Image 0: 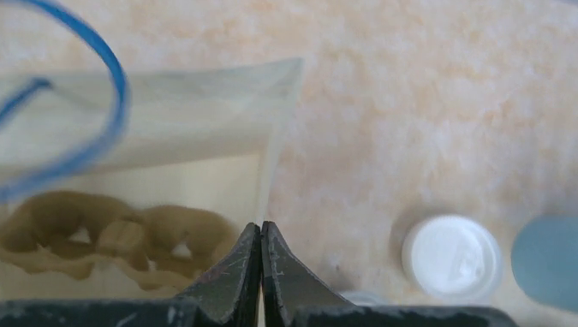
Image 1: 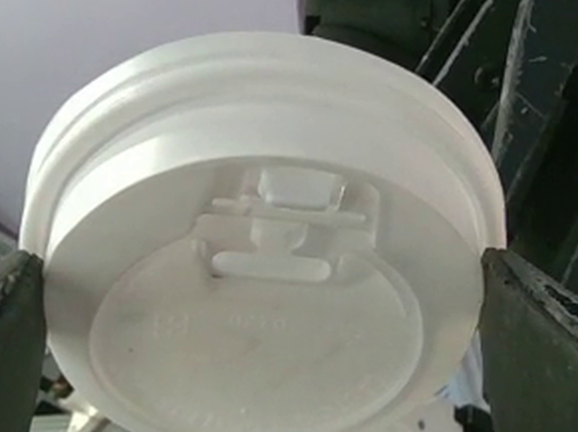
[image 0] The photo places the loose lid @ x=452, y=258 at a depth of 397 mm.
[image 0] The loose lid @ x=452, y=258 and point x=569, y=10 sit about 363 mm from each other.
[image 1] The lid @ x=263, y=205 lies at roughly 129 mm from the camera.
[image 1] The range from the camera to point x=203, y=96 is 129 mm.
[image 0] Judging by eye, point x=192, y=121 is 421 mm from the camera.
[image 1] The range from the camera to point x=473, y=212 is 140 mm.
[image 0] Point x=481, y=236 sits 398 mm from the camera.
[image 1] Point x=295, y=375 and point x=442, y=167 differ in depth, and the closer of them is point x=442, y=167.
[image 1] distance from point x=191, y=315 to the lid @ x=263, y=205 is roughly 27 mm
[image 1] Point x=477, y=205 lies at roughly 142 mm from the camera.
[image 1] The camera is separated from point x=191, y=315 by 145 mm.
